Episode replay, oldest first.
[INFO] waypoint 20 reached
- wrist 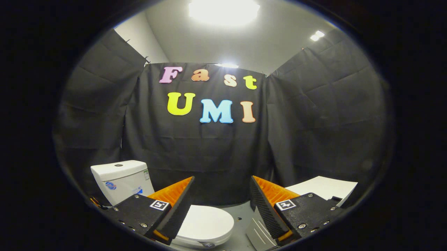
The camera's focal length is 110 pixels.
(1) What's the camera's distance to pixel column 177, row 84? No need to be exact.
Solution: I'd say 123 cm.
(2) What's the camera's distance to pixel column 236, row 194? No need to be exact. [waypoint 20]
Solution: Depth: 106 cm.
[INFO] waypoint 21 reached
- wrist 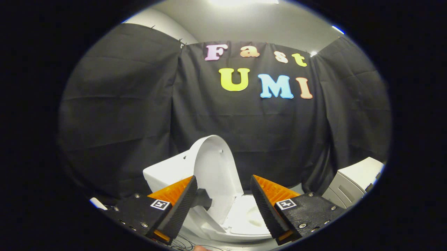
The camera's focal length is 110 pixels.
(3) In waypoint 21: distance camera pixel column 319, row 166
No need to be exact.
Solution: That's 85 cm.
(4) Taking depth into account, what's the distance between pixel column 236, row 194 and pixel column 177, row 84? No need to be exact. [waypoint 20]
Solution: roughly 162 cm
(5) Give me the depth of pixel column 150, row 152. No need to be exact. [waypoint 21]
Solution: It's roughly 79 cm from the lens.
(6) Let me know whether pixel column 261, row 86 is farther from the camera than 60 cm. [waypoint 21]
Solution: yes
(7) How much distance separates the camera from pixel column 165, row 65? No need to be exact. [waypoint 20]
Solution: The camera is 125 cm from pixel column 165, row 65.
